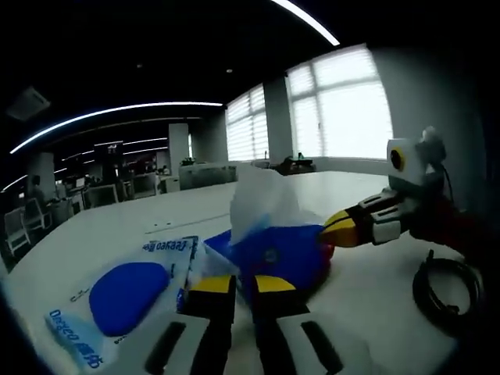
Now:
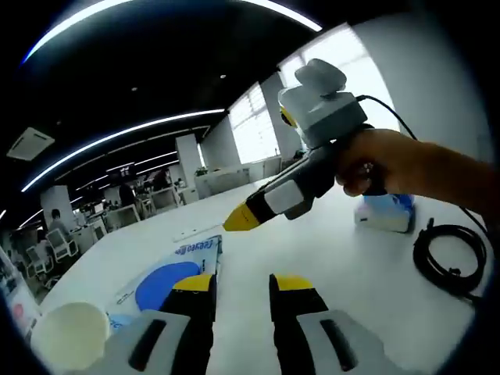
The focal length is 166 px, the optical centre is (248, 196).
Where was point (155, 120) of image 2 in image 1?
[153, 103]
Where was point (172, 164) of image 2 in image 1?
[160, 150]
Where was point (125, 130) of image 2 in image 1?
[121, 107]
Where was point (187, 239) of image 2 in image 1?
[159, 233]
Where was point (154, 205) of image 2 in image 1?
[133, 189]
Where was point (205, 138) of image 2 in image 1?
[198, 130]
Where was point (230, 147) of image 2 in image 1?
[221, 143]
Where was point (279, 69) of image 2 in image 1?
[286, 75]
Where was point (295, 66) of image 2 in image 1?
[302, 75]
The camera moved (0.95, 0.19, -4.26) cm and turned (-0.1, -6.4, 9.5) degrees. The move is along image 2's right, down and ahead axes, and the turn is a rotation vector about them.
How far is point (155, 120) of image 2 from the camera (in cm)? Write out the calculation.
Match in image 1: (153, 103)
Lens distortion: too large to triangulate
Estimated depth ≈ 339.1 cm
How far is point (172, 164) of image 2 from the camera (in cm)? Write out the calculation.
Match in image 1: (160, 150)
Lens distortion: too large to triangulate
Estimated depth ≈ 520.2 cm
